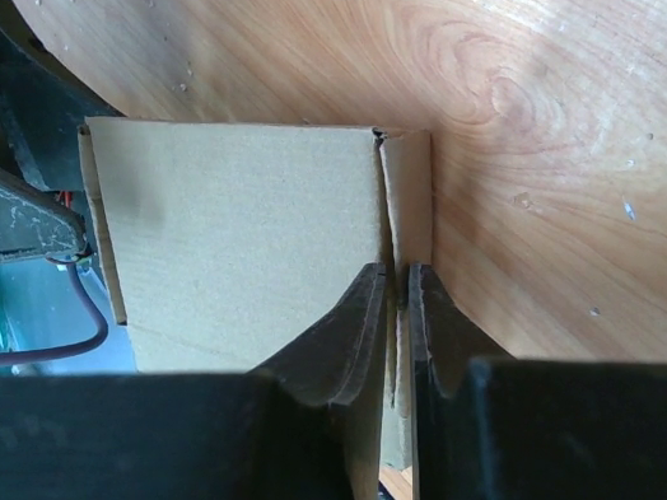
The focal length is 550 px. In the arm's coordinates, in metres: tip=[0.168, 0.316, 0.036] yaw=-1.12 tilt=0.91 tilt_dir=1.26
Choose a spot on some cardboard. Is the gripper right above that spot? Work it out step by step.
Cardboard: at (246, 214)
Where the gripper would land: (438, 250)
Offset right in the picture ≈ -0.045 m
Offset up in the picture ≈ 0.011 m
Picture right, in the arm's axes = (cos(yaw), sin(yaw)) = (cos(-1.12), sin(-1.12)) = (0.436, -0.900)
Picture up, in the arm's axes = (-sin(yaw), cos(yaw)) = (0.900, 0.436)
Move = offset right · picture right + offset up · picture up = -0.045 · (0.436, -0.900) + 0.011 · (0.900, 0.436) = (-0.010, 0.045) m
Goal = tip + move = (0.168, 0.316) + (-0.010, 0.045) = (0.158, 0.361) m
Distance to move = √((-0.010)² + 0.045²) = 0.046 m
Lined up (within 0.02 m)? 0.046 ≥ 0.02, so no
